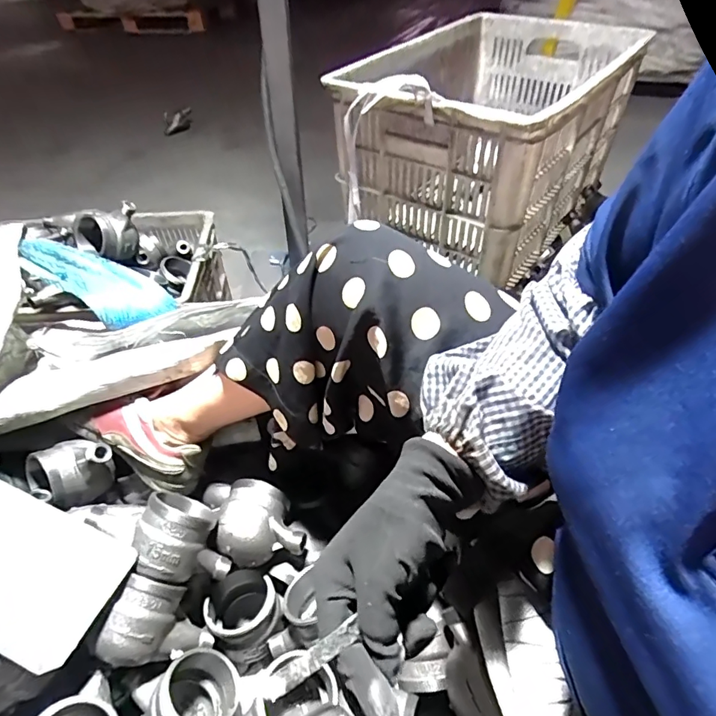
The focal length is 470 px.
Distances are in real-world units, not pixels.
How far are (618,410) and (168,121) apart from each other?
2.262 m

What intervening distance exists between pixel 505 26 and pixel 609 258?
0.834m

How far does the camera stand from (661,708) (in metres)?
0.198

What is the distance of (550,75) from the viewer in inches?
34.15

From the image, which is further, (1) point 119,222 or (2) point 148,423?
(1) point 119,222

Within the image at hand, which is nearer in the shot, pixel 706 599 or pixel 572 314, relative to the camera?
pixel 706 599

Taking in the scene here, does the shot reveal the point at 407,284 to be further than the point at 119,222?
No

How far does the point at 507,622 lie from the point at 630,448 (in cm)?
23.8

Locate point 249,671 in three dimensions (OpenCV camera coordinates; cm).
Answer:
(-12.6, 36.3, 55.0)

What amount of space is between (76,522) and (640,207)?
0.578m

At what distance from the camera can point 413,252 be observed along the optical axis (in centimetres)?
41.1

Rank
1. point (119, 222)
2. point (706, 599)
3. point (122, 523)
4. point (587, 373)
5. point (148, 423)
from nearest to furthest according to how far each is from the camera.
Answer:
point (706, 599) → point (587, 373) → point (122, 523) → point (148, 423) → point (119, 222)

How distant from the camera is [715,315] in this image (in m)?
0.190

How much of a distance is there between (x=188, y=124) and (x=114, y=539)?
2.041 meters

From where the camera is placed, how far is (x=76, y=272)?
0.632 m

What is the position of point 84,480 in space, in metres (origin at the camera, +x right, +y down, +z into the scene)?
(-0.339, 0.152, 0.587)

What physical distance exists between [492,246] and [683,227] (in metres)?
0.482

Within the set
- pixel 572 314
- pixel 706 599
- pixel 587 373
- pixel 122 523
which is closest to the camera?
pixel 706 599

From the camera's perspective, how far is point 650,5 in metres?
1.798

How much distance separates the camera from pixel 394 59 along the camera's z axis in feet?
2.389

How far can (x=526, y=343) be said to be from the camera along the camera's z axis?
346 millimetres

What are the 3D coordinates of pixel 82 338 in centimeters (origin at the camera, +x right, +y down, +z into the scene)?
(-36.7, -2.6, 62.7)

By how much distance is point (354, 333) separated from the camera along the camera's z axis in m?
0.404
